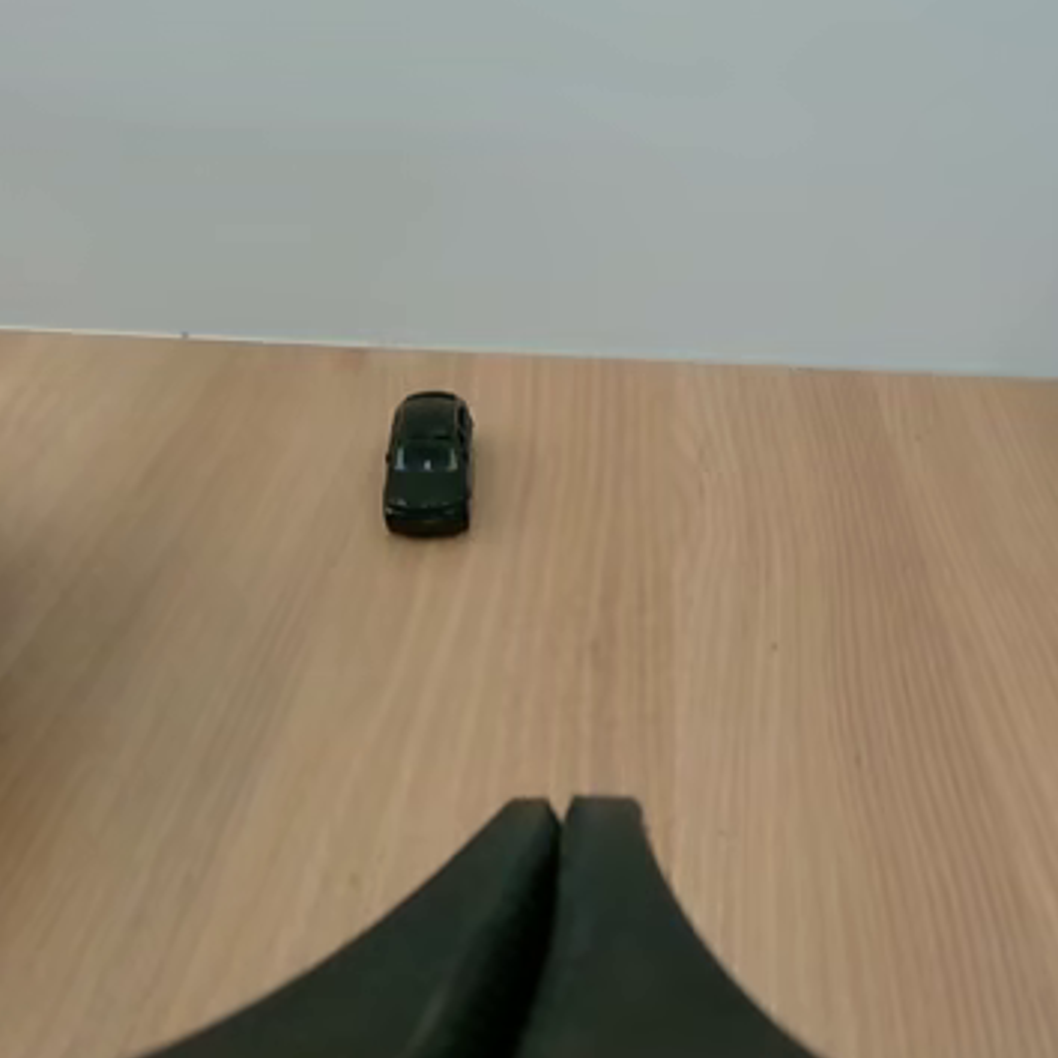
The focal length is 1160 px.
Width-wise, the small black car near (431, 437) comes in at 0.027 m.
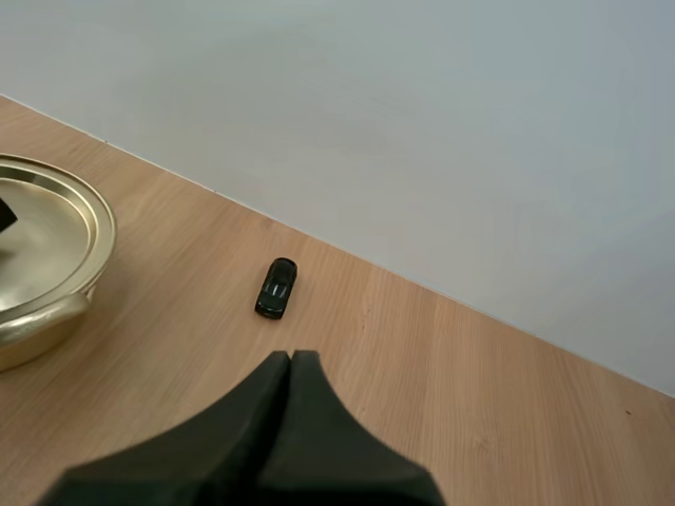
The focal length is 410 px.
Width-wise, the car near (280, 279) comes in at 0.025 m.
